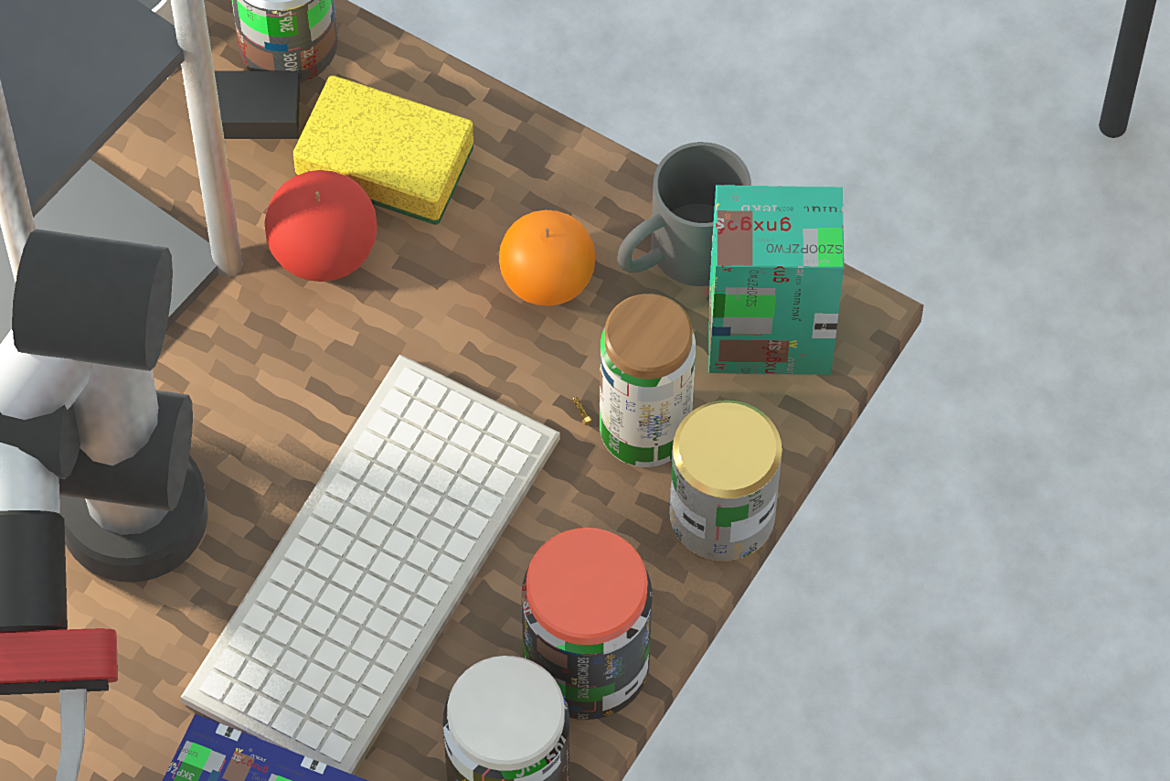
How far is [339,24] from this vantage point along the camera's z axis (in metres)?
3.060

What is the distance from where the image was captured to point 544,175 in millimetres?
3001

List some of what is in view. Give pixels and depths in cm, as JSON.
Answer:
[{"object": "jar", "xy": [589, 619], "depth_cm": 268.8}]

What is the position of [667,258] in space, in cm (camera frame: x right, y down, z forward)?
(5.9, -9.5, 294.1)

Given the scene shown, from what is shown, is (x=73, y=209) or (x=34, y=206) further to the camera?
(x=73, y=209)

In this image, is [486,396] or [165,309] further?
[486,396]

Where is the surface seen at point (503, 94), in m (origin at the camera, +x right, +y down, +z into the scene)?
(-0.060, -0.219, 3.032)

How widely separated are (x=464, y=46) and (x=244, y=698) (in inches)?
57.59

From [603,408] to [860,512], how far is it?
1.091m

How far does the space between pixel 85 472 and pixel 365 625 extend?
0.743 ft

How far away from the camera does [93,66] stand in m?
2.684

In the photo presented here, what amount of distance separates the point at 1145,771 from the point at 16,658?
57.16 inches

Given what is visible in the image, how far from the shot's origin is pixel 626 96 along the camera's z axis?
4.115 metres

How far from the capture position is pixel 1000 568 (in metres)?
3.878

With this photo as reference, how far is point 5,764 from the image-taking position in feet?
9.149

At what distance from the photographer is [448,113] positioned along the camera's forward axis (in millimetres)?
2983

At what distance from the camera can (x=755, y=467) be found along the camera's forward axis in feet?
9.088
